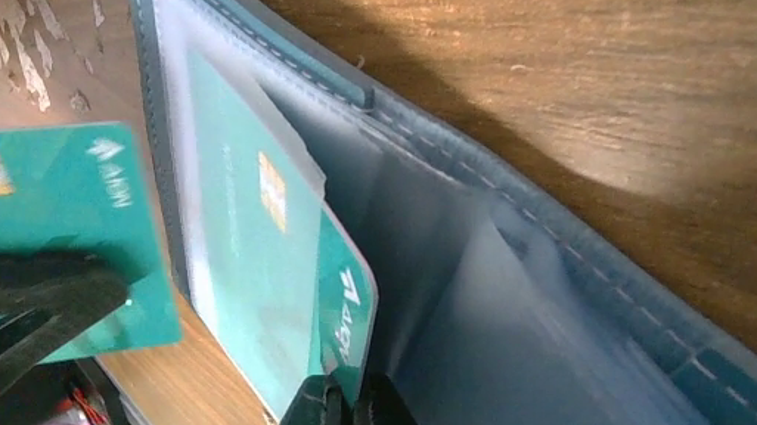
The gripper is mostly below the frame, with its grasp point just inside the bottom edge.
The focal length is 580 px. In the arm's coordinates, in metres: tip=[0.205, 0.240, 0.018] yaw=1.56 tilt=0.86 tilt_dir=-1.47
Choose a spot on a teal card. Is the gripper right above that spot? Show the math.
Teal card: pixel (27, 191)
Spot straight below the gripper: (390, 376)
Offset right in the image ≈ -0.055 m
Offset up in the image ≈ 0.027 m
Image right, in the arm's axes = (cos(yaw), sin(yaw)) = (cos(1.56), sin(1.56)) = (0.011, 1.000)
Image up, in the arm's axes = (-sin(yaw), cos(yaw)) = (-1.000, 0.011)
Move = offset right · image right + offset up · image up = -0.055 · (0.011, 1.000) + 0.027 · (-1.000, 0.011) = (-0.028, -0.055) m
New position = tip + move = (0.205, 0.240) + (-0.028, -0.055) = (0.177, 0.185) m
Length of the move = √((-0.028)² + (-0.055)²) = 0.062 m
Lined up (within 0.02 m)? 0.062 ≥ 0.02, so no
